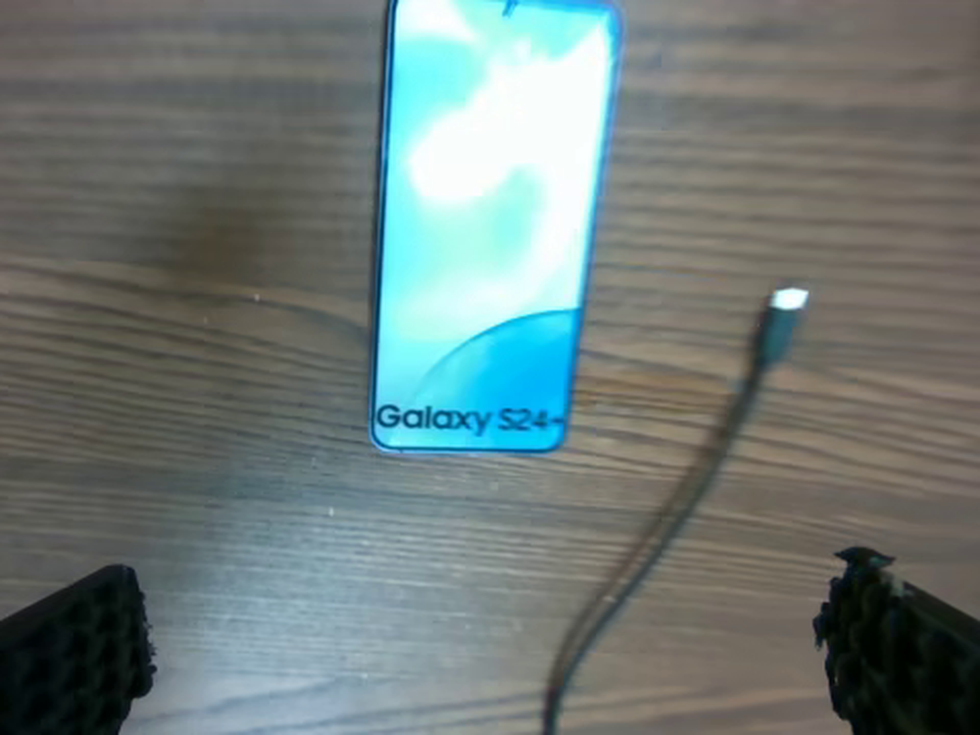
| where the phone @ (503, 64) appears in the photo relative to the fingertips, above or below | Above. |
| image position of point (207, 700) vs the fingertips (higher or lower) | Lower. |
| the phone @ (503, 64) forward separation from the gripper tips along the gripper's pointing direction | 164 mm. |
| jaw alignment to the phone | Right: 12 mm and up: 67 mm. |
